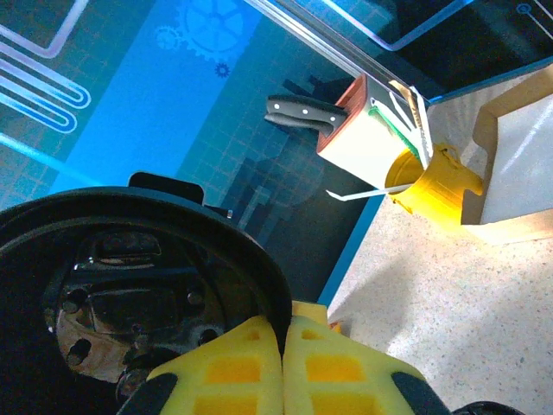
I'd like the distance from the camera to pixel (213,141).

71.2 centimetres

Please report the distance between the lens and pixel (181,375).

6.3 centimetres

Which of the two, pixel (411,323) or pixel (316,299), is further from the camera?

pixel (316,299)

Estimate how far from the lens pixel (49,163) is.

63.3 centimetres

If you measured straight from pixel (181,375) to pixel (49,163) with a ruler, what would you get?

71.4 centimetres

What's the distance between pixel (184,161) and pixel (316,299)?

43.1 centimetres

What is the direct line distance between pixel (213,141) and pixel (411,323)?

50.4 centimetres

